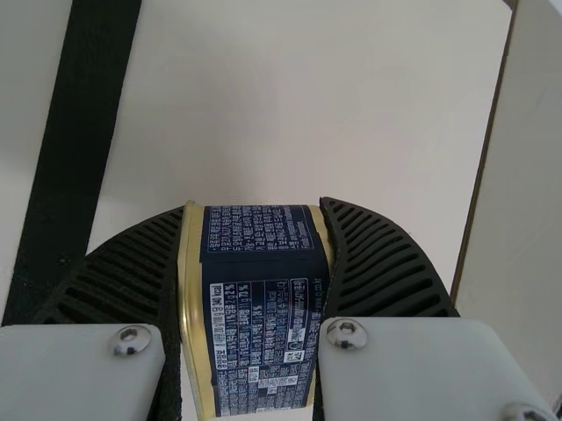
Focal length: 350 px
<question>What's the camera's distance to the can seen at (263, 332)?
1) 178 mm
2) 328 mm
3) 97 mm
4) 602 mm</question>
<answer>3</answer>
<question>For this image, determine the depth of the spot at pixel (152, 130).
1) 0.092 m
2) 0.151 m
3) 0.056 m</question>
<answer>2</answer>
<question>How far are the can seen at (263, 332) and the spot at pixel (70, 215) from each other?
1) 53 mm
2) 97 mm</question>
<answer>2</answer>
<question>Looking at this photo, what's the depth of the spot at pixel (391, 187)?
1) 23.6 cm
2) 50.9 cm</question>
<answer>1</answer>
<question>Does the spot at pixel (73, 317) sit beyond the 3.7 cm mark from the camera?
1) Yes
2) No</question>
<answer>1</answer>
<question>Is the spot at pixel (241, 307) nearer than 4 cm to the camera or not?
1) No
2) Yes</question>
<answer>1</answer>
